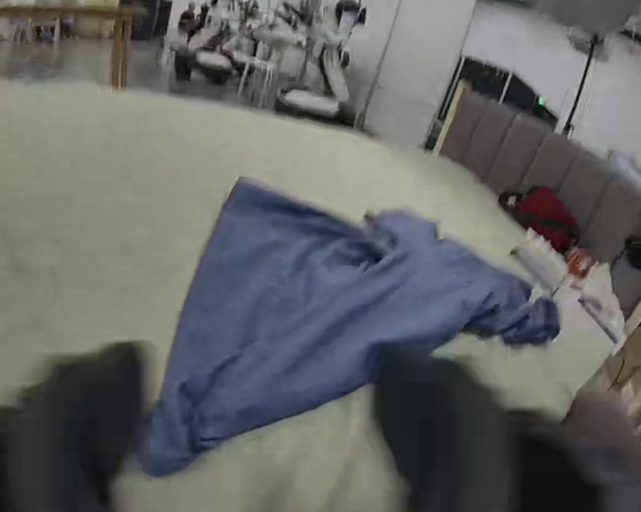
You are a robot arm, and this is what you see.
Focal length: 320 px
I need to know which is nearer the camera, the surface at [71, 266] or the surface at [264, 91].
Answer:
surface at [71, 266]
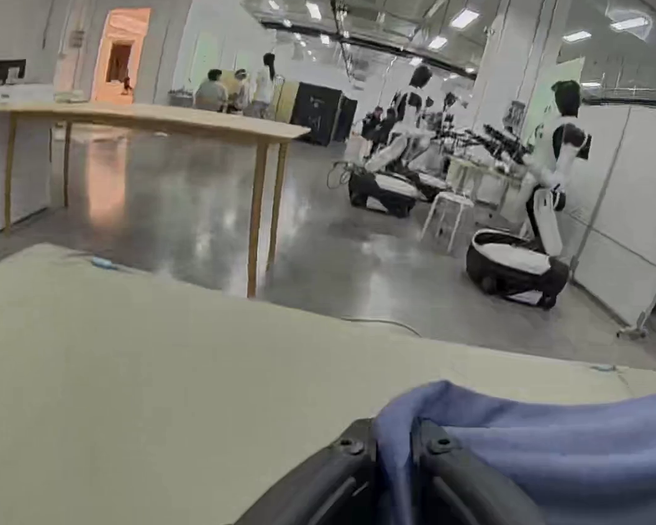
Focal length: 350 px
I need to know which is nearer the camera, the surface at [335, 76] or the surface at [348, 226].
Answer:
surface at [348, 226]
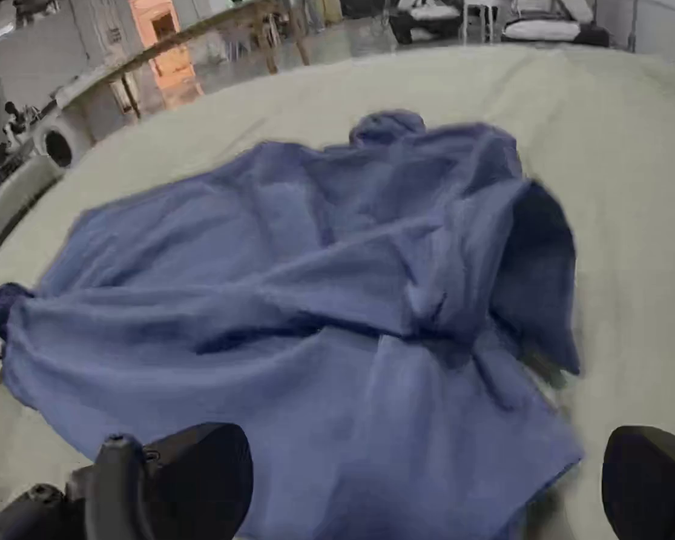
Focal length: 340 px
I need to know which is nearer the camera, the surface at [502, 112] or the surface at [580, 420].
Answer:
surface at [580, 420]
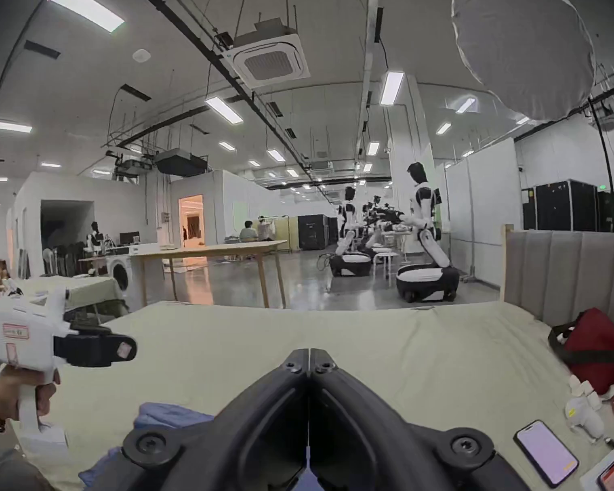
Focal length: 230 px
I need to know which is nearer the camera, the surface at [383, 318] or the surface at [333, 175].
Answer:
surface at [383, 318]
